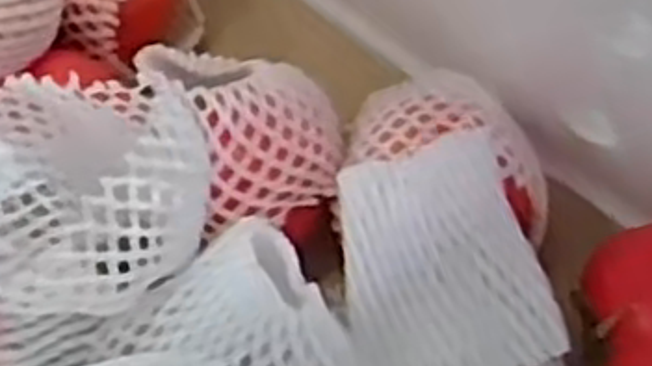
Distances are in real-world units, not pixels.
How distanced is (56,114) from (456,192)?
14.0 centimetres

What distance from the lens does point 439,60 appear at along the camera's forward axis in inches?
19.91

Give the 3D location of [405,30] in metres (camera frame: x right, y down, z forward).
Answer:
(0.033, -0.063, 0.511)

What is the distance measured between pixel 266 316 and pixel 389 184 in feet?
0.21

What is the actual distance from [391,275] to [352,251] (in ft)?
0.05

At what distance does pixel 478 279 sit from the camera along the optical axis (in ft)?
1.37

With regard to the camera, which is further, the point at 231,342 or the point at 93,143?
the point at 93,143

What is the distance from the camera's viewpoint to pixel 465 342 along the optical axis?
41.5 centimetres

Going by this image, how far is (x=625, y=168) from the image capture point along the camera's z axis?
1.521ft

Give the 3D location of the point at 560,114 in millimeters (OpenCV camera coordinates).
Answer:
(88, -26, 471)

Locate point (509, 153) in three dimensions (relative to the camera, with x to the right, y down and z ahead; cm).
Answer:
(6.7, -1.1, 45.2)

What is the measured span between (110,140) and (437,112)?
4.60 inches

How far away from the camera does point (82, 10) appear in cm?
47.5

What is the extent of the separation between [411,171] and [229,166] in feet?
0.22

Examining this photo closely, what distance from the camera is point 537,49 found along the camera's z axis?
457 millimetres

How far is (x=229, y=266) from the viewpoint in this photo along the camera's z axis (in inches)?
15.94

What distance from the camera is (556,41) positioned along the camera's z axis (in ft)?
1.46

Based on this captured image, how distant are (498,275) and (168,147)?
0.12 meters

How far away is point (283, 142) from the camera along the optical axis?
44.7 cm
